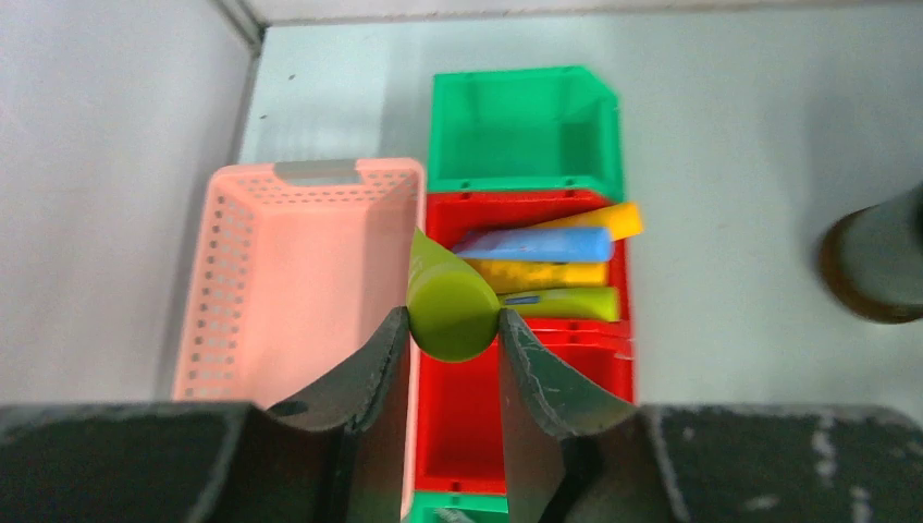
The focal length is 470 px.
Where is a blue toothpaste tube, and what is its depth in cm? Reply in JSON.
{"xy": [568, 244], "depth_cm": 37.9}
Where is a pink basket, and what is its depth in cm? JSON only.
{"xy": [309, 222], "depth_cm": 50.6}
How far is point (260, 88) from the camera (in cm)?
56.6
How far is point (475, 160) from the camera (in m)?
0.50
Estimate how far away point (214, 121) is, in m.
0.57
